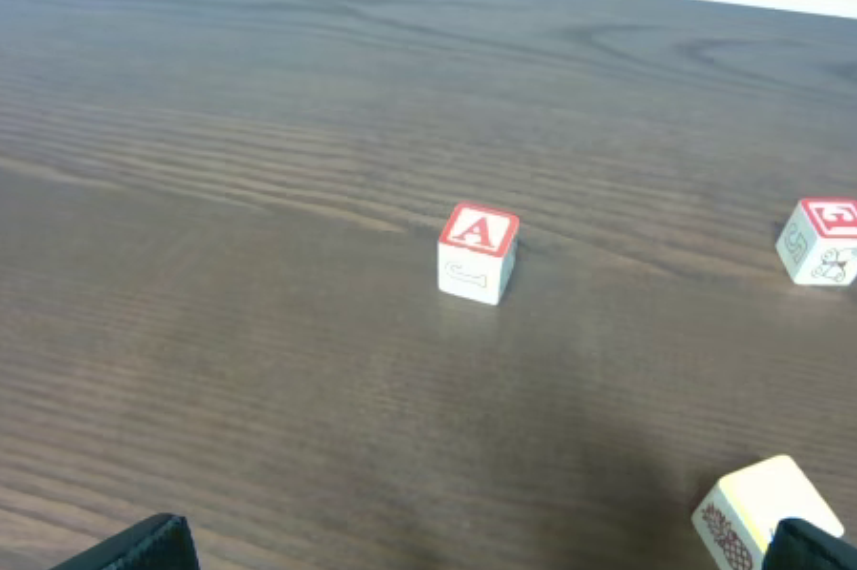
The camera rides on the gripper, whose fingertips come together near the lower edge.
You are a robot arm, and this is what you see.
The arm's lateral step to align the jaws with the block at [760, 494] is 9.3 cm to the right.
Counting only the direction the gripper points, the block at [760, 494] is ahead of the jaw tips by 8.5 cm.
